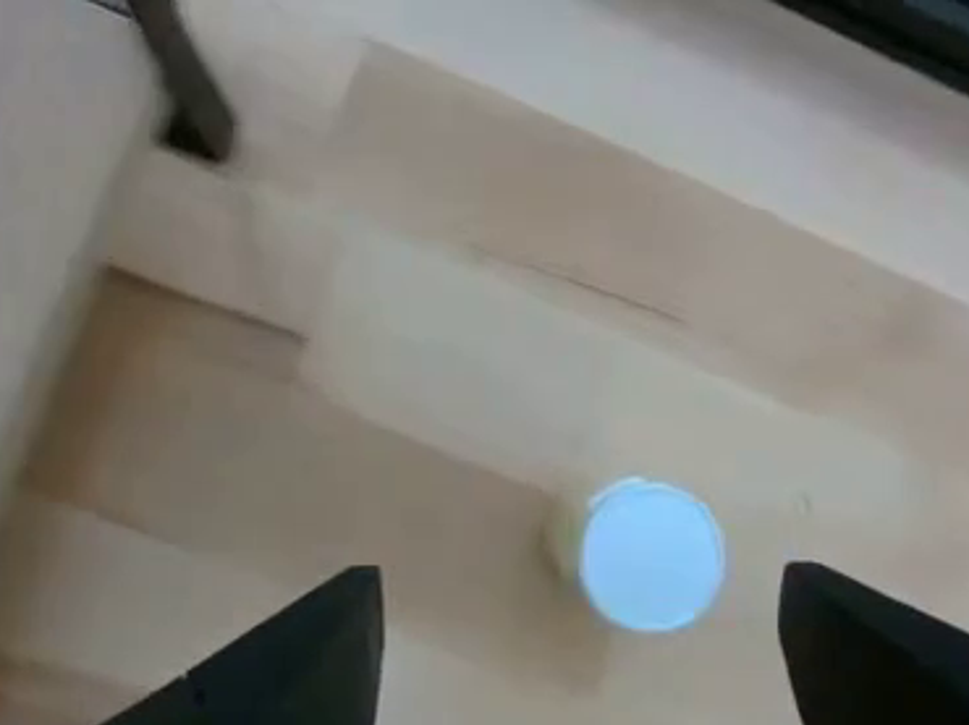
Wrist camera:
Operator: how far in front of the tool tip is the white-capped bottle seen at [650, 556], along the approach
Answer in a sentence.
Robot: Moving straight along its axis, the tool tip reaches the level of the white-capped bottle seen at [650, 556] after 4.0 centimeters.
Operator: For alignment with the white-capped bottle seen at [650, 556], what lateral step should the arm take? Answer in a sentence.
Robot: The left/right displacement of the white-capped bottle seen at [650, 556] relative to the tool tip is 1.2 centimeters right.
